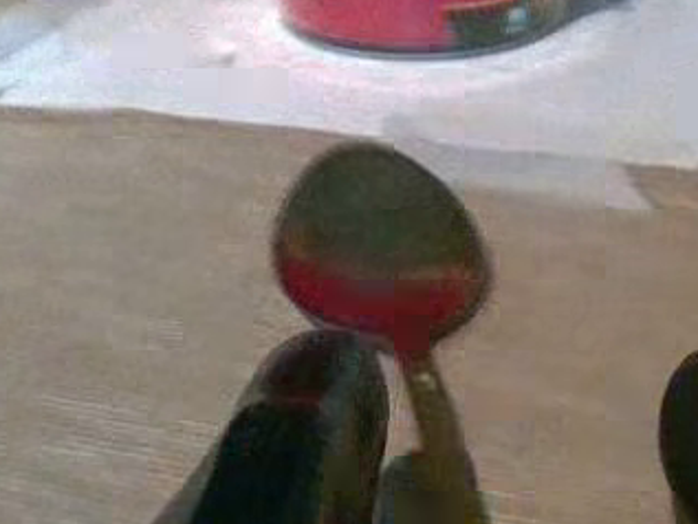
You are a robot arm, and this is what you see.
Q: Give me the range from the camera to the spot at pixel column 285, row 115. Use m. Just the number.
A: 0.253
Q: Give me the range from the camera to the spot at pixel column 646, row 36. Use m. Just the number.
A: 0.287
Q: Give me the range from the camera to the spot at pixel column 663, row 146. Use m. Just the number.
A: 0.219
Q: Give me the range from the camera to the spot at pixel column 522, row 91. Use m. Just the number.
A: 0.256
Q: Give me the range from the camera to the spot at pixel column 108, row 214. Use m. Just the number.
A: 0.209
Q: Give me the range from the camera to the spot at pixel column 302, row 170. Use m. Just the number.
A: 0.219
Q: Depth reading at the spot at pixel column 181, row 201? Use m. Just the number.
A: 0.211
